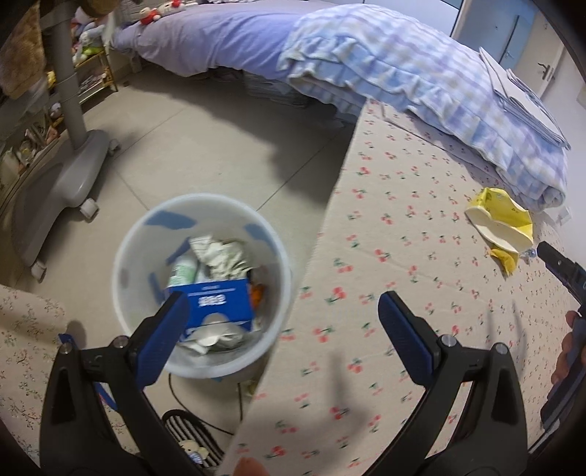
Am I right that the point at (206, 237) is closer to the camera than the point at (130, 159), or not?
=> Yes
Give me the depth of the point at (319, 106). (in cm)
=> 84
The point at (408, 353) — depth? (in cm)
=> 7
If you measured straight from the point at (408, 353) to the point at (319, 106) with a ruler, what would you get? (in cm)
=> 96
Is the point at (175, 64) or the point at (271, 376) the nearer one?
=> point at (271, 376)
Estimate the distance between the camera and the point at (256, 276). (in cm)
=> 31
